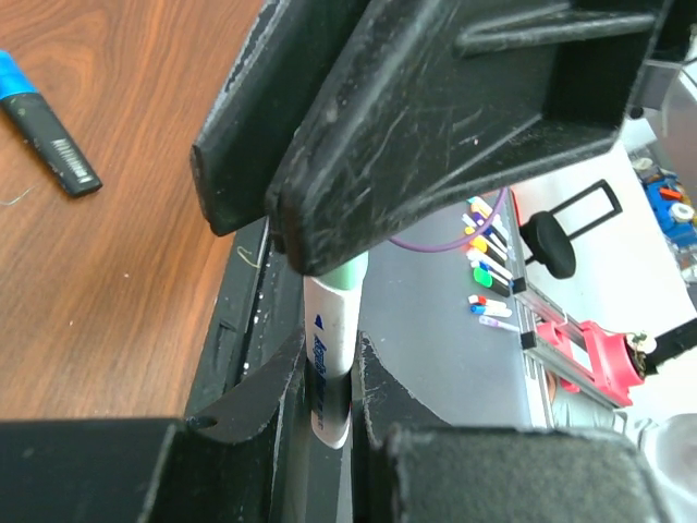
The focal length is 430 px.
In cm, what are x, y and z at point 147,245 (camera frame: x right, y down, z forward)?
(-15.9, -1.5, 32.3)

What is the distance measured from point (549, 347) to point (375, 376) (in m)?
0.753

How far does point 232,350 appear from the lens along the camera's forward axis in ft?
1.124

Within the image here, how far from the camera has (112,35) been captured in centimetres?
37.1

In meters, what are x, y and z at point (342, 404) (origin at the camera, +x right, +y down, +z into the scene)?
(-0.004, 0.040, 0.122)

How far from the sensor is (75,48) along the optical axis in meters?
0.340

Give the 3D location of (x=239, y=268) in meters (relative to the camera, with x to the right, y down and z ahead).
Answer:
(-0.104, 0.003, 0.380)

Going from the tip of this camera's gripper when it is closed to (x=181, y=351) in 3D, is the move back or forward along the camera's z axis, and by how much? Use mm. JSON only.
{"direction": "forward", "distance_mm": 163}

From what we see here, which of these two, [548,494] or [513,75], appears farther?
[513,75]

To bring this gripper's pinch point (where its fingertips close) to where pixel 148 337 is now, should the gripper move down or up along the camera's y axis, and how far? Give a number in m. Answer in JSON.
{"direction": "down", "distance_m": 0.026}

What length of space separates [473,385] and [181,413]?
1.320 feet

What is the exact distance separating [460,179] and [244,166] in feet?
0.114

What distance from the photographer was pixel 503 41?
0.061 meters

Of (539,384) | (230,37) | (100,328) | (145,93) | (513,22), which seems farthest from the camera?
(539,384)

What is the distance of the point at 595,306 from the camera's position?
2.177 meters

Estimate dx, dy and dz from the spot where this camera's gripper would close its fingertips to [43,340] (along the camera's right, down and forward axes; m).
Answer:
(-0.180, 0.021, 0.105)

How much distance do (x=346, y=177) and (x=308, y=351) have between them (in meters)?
0.069

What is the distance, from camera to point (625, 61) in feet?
0.263

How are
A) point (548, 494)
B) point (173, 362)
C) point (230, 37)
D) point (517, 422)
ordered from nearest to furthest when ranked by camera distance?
1. point (548, 494)
2. point (173, 362)
3. point (230, 37)
4. point (517, 422)

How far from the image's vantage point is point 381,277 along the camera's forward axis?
0.517 meters

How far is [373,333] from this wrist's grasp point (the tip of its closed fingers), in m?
0.324

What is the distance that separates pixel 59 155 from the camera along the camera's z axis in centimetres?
28.7

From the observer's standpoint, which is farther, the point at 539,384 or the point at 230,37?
the point at 539,384

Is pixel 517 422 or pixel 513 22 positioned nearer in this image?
pixel 513 22

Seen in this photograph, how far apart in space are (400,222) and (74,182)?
1.005 ft

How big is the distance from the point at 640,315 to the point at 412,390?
2.036 m

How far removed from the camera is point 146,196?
33.8cm
